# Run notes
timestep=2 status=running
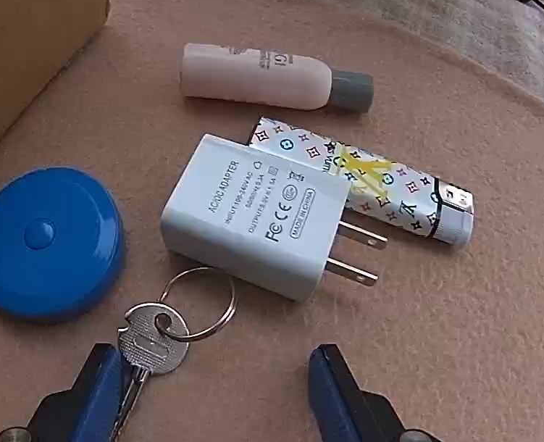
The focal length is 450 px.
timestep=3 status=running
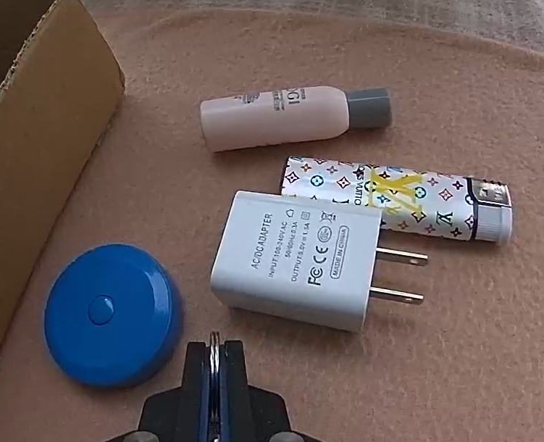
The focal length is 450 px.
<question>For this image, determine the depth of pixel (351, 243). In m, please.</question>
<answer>0.127</answer>
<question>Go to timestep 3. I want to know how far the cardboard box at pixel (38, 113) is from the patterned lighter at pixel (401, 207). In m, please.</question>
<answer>0.129</answer>
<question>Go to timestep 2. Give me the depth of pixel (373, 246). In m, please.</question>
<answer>0.135</answer>
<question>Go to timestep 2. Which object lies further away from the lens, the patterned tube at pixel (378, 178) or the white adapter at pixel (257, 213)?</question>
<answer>patterned tube</answer>
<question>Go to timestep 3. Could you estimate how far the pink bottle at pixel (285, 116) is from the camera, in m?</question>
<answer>0.159</answer>
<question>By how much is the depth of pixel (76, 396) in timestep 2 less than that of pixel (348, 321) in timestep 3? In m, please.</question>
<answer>0.039</answer>
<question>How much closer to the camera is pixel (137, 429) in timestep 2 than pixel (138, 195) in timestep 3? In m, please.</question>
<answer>0.061</answer>
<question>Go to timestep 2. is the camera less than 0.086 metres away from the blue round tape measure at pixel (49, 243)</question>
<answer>nope</answer>
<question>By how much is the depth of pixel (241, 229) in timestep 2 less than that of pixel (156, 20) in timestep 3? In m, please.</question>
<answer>0.108</answer>
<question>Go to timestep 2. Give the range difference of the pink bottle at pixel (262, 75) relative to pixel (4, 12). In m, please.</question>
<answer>0.041</answer>
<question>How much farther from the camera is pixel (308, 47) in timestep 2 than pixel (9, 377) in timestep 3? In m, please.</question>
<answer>0.042</answer>
